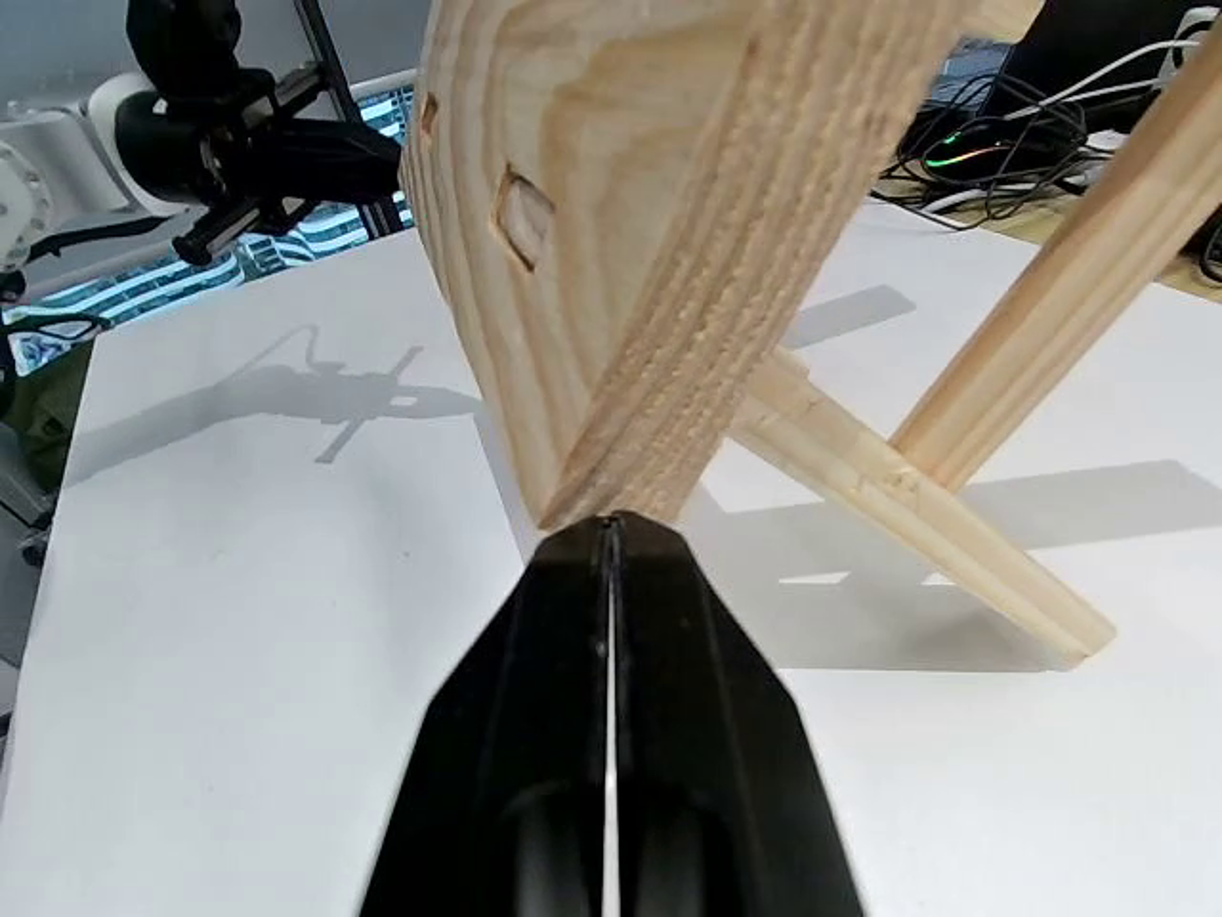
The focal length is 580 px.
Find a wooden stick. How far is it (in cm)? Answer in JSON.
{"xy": [1159, 190], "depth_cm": 13.6}
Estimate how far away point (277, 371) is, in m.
0.490
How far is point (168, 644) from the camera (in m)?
0.304
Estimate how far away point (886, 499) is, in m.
0.163
